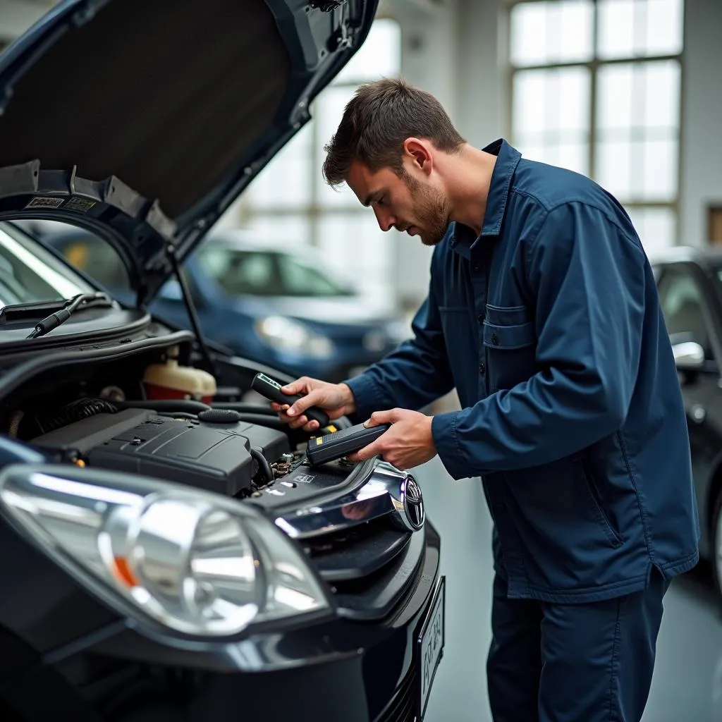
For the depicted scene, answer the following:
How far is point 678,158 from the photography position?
11805 millimetres

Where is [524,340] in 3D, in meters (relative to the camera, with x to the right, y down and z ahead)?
(0.31, -0.04, 1.64)

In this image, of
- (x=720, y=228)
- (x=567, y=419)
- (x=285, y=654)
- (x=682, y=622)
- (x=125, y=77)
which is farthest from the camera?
(x=720, y=228)

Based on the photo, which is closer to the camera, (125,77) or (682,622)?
(125,77)

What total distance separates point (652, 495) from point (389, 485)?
19.6 inches

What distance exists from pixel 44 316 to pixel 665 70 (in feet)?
37.9

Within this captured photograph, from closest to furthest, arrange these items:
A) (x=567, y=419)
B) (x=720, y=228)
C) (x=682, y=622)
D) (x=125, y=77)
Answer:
(x=567, y=419), (x=125, y=77), (x=682, y=622), (x=720, y=228)

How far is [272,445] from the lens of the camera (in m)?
1.93

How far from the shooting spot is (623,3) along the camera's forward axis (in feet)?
39.2

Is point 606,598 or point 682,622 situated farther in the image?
point 682,622

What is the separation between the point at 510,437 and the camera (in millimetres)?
1542

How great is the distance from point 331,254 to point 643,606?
12.4m

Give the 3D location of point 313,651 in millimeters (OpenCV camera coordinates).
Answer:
(-69, 422, 1268)

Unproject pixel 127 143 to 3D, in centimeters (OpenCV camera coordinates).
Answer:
(-58, -54, 215)

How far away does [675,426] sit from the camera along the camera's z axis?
5.48ft

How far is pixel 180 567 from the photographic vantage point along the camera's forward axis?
1.21 meters

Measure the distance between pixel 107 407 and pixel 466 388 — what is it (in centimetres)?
80

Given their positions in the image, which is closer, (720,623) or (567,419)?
(567,419)

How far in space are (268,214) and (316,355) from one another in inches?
342

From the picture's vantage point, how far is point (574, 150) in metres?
12.6

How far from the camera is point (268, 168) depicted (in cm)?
1360

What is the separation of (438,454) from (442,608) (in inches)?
15.9

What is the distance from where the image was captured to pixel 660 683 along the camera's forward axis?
252 centimetres
